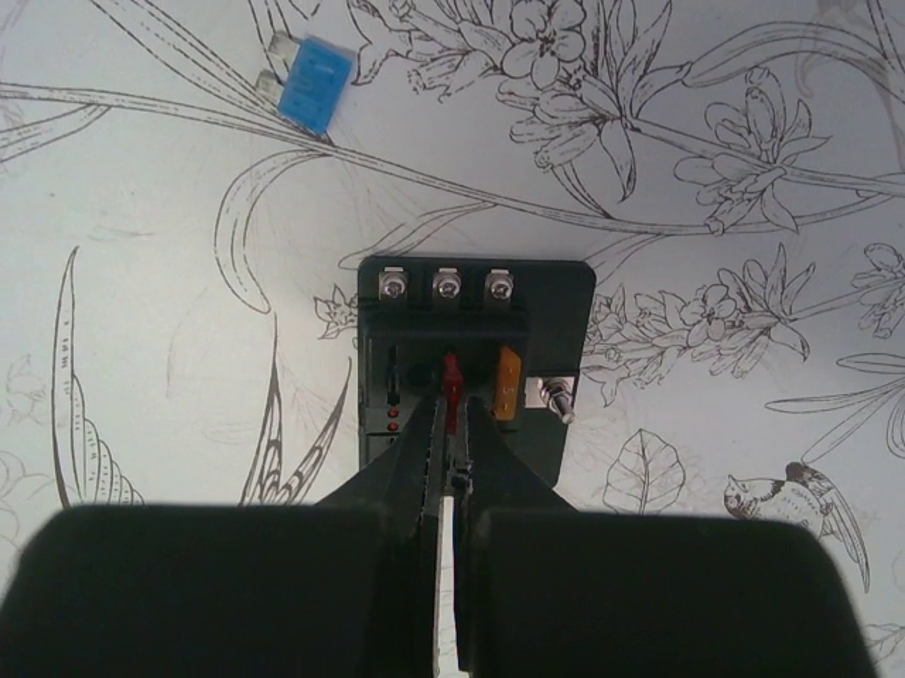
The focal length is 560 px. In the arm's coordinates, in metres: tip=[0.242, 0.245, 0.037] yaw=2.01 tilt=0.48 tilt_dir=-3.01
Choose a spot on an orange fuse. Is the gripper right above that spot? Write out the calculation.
Orange fuse: at (508, 384)
Going straight down, the gripper lands at: (431, 388)
Error right in the image ≈ 0.022 m
Error up in the image ≈ 0.002 m
Image right, in the arm's axes = (cos(yaw), sin(yaw)) = (cos(2.01), sin(2.01)) = (-0.425, 0.905)
Image up, in the arm's axes = (-sin(yaw), cos(yaw)) = (-0.905, -0.425)
Move = error right × image right + error up × image up = 0.022 × (-0.425, 0.905) + 0.002 × (-0.905, -0.425) = (-0.011, 0.019) m
Target = tip + move = (0.242, 0.245) + (-0.011, 0.019) = (0.231, 0.264) m
Distance to move = √((-0.011)² + 0.019²) = 0.022 m
Lined up (within 0.02 m)? 0.022 ≥ 0.02, so no
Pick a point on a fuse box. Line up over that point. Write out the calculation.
Fuse box: at (567, 304)
Going straight down, the gripper lands at: (431, 388)
Error right in the image ≈ 0.044 m
Error up in the image ≈ 0.018 m
Image right, in the arm's axes = (cos(yaw), sin(yaw)) = (cos(2.01), sin(2.01)) = (-0.425, 0.905)
Image up, in the arm's axes = (-sin(yaw), cos(yaw)) = (-0.905, -0.425)
Move = error right × image right + error up × image up = 0.044 × (-0.425, 0.905) + 0.018 × (-0.905, -0.425) = (-0.035, 0.032) m
Target = tip + move = (0.242, 0.245) + (-0.035, 0.032) = (0.207, 0.277) m
Distance to move = √((-0.035)² + 0.032²) = 0.047 m
Lined up to begin with (within 0.02 m)? 0.047 ≥ 0.02, so no
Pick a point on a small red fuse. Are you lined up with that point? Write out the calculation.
Small red fuse: at (453, 379)
Going straight down, the gripper lands at: (431, 388)
Error right in the image ≈ 0.005 m
Error up in the image ≈ 0.006 m
Image right, in the arm's axes = (cos(yaw), sin(yaw)) = (cos(2.01), sin(2.01)) = (-0.425, 0.905)
Image up, in the arm's axes = (-sin(yaw), cos(yaw)) = (-0.905, -0.425)
Move = error right × image right + error up × image up = 0.005 × (-0.425, 0.905) + 0.006 × (-0.905, -0.425) = (-0.008, 0.002) m
Target = tip + move = (0.242, 0.245) + (-0.008, 0.002) = (0.234, 0.247) m
Distance to move = √((-0.008)² + 0.002²) = 0.008 m
Lined up (within 0.02 m)? 0.008 < 0.02, so yes
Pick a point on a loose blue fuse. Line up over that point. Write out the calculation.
Loose blue fuse: at (311, 85)
Going straight down, the gripper lands at: (431, 388)
Error right in the image ≈ -0.026 m
Error up in the image ≈ 0.079 m
Image right, in the arm's axes = (cos(yaw), sin(yaw)) = (cos(2.01), sin(2.01)) = (-0.425, 0.905)
Image up, in the arm's axes = (-sin(yaw), cos(yaw)) = (-0.905, -0.425)
Move = error right × image right + error up × image up = -0.026 × (-0.425, 0.905) + 0.079 × (-0.905, -0.425) = (-0.060, -0.057) m
Target = tip + move = (0.242, 0.245) + (-0.060, -0.057) = (0.182, 0.188) m
Distance to move = √((-0.060)² + (-0.057)²) = 0.083 m
Lined up to begin with (within 0.02 m)? 0.083 ≥ 0.02, so no
